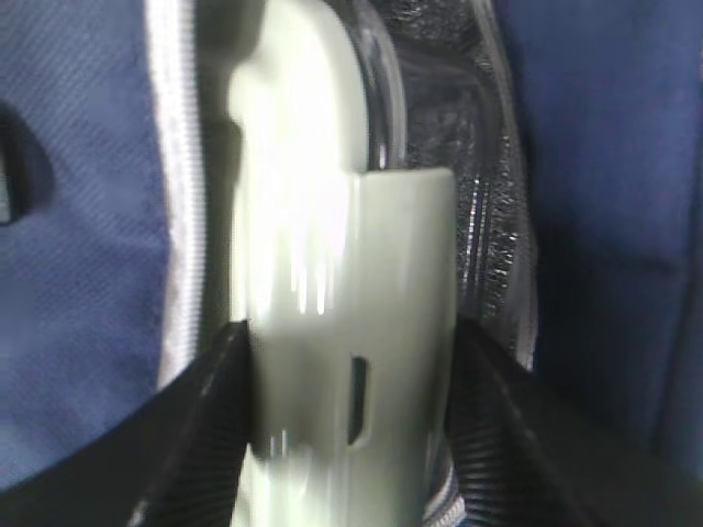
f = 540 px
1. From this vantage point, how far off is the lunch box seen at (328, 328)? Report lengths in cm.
9.2 cm.
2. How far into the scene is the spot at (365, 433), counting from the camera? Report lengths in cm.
9.4 cm.
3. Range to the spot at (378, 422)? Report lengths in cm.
9.3 cm.
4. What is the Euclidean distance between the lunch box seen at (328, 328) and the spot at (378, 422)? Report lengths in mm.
18 mm.
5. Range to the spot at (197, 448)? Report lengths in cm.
8.0 cm.
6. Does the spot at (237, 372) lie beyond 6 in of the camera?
No.
